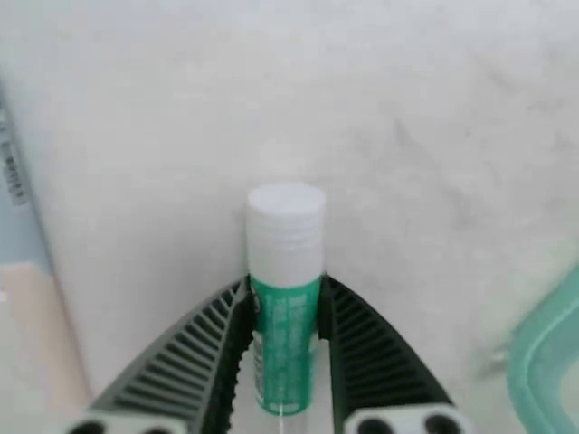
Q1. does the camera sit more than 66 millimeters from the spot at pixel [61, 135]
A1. yes

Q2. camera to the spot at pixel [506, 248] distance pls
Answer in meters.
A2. 0.133 meters

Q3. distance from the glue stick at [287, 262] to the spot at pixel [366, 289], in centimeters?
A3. 4.3 centimeters

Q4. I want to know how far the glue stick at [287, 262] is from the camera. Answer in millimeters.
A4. 110 millimeters

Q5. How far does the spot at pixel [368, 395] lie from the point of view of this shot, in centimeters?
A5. 8.3 centimeters

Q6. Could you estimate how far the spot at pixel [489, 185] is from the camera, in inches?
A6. 4.9 inches

